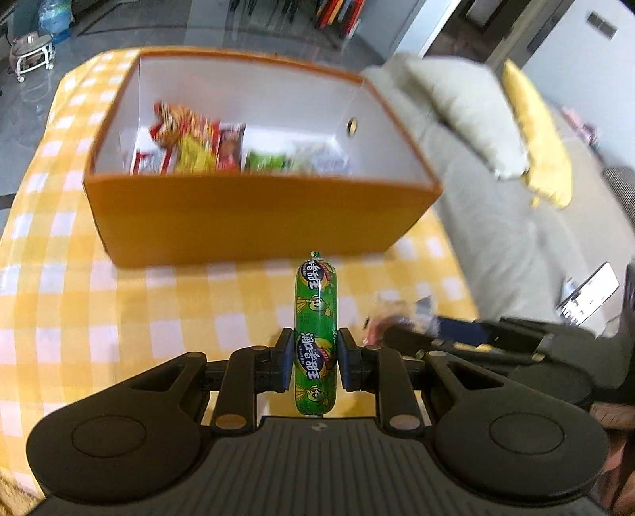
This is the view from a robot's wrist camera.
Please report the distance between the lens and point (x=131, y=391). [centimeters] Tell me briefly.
The depth is 6.3 cm.
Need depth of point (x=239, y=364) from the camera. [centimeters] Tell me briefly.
8.8 cm.
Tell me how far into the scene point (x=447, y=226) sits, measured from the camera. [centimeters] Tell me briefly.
The camera is 58.4 cm from point (x=447, y=226).
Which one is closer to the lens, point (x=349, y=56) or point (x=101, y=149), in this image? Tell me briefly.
The closer one is point (x=101, y=149).
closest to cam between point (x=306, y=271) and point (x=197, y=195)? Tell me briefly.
Point (x=306, y=271) is closest.
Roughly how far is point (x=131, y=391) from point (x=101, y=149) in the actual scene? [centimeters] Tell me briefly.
It comes to 18.7 cm.
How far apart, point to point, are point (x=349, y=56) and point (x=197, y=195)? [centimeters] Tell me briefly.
Close to 239.0 cm.
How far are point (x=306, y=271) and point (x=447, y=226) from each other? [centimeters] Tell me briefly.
52.3 cm or so.
